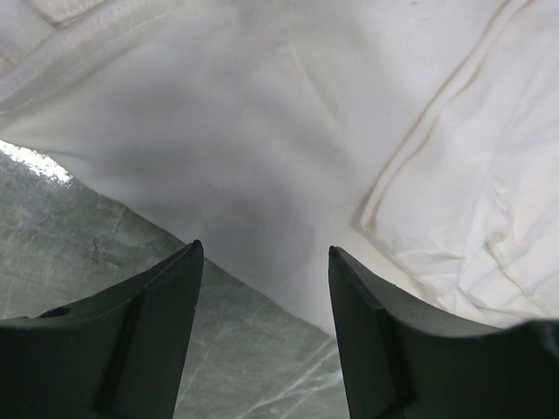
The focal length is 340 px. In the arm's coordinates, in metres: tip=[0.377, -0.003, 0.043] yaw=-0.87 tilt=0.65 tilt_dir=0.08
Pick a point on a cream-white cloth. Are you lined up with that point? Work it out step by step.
Cream-white cloth: at (276, 131)
Where the gripper would land, going straight down: (242, 225)
Offset right in the image ≈ 0.018 m
Offset up in the image ≈ 0.046 m
Image right, in the arm's axes = (cos(yaw), sin(yaw)) = (cos(-0.87), sin(-0.87)) = (0.645, -0.764)
Image up, in the arm's axes = (-sin(yaw), cos(yaw)) = (0.764, 0.645)
Move = offset right × image right + offset up × image up = 0.018 × (0.645, -0.764) + 0.046 × (0.764, 0.645) = (0.047, 0.016) m
Target = tip + move = (0.377, -0.003) + (0.047, 0.016) = (0.424, 0.013) m
Length of the move = √(0.047² + 0.016²) = 0.050 m
Lined up (within 0.02 m)? 0.050 ≥ 0.02, so no
